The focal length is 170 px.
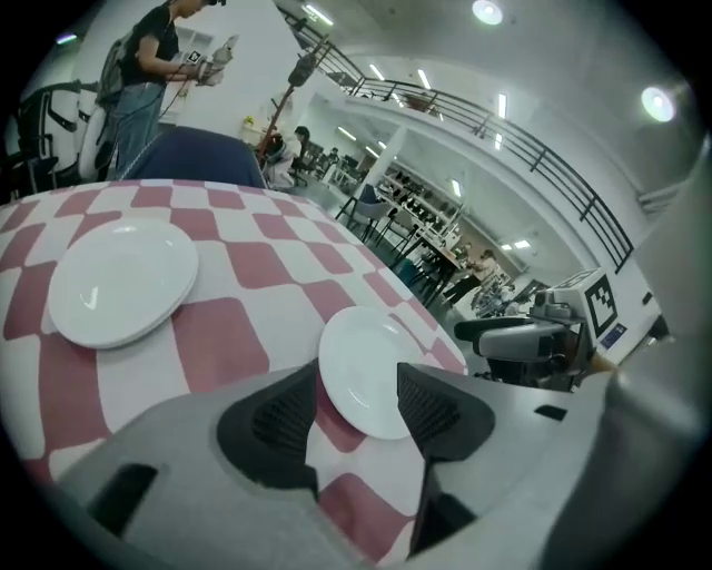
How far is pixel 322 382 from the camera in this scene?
135 millimetres

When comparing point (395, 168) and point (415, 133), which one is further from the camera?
point (395, 168)

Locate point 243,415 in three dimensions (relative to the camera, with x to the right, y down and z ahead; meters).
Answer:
(-0.036, 0.041, 0.039)

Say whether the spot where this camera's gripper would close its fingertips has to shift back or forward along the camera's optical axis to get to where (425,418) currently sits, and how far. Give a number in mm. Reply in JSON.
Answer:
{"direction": "back", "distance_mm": 46}

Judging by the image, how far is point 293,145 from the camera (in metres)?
1.798

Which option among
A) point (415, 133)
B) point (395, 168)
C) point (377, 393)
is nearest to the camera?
point (377, 393)

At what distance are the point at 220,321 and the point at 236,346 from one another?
0.028 meters

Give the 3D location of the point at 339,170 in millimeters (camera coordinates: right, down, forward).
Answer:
(-469, -3247, 4237)

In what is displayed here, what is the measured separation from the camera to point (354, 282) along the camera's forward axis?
0.280 meters

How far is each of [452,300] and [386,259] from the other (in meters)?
1.710

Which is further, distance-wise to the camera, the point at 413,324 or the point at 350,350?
the point at 413,324

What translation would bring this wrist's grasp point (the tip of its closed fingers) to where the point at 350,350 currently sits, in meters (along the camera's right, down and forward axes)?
(-0.014, 0.016, 0.062)

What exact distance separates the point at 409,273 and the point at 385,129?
4024mm

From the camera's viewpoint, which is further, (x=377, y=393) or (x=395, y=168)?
(x=395, y=168)

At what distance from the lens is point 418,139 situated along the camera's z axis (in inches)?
120.52

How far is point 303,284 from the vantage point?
209 mm

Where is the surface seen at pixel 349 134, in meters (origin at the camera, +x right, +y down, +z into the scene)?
(-0.185, -4.278, 3.823)

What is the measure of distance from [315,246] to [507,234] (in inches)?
214.25

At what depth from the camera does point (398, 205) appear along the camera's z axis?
3688 millimetres

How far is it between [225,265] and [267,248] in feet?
0.227

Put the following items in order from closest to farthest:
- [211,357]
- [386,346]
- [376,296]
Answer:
[211,357], [386,346], [376,296]

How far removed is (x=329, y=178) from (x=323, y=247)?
199.79 inches

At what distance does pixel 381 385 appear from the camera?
0.160 meters

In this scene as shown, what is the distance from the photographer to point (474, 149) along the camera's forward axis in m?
2.319

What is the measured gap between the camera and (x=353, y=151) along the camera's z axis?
414.1 centimetres

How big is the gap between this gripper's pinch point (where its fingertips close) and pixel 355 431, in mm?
73

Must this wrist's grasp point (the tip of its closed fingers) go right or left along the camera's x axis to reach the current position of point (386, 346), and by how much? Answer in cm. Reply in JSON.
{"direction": "right", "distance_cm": 3.0}
